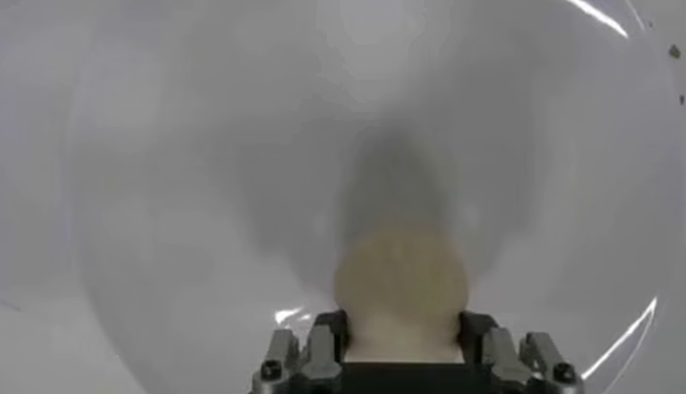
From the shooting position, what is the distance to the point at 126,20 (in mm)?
241

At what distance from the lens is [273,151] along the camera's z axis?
0.812 feet

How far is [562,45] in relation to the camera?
23.6 centimetres

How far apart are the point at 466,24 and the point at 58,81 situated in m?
0.224

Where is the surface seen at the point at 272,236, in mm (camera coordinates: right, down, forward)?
(-38, 22, 247)

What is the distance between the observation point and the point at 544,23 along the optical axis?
0.769 feet

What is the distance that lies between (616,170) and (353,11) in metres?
0.172

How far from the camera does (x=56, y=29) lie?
0.256 m

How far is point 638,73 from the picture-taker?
0.763 feet

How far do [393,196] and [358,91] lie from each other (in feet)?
0.200

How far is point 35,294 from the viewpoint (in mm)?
253

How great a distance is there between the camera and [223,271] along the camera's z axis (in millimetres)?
248

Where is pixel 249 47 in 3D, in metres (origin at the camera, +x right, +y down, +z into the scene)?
(-0.050, -0.080, 0.247)

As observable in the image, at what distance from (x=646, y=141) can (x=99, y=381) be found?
1.095 ft

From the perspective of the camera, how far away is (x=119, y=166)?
0.808 feet

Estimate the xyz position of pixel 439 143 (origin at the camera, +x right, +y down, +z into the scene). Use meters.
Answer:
(0.054, -0.030, 0.245)

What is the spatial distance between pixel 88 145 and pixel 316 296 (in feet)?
0.474

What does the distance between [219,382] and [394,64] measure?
19.9 cm
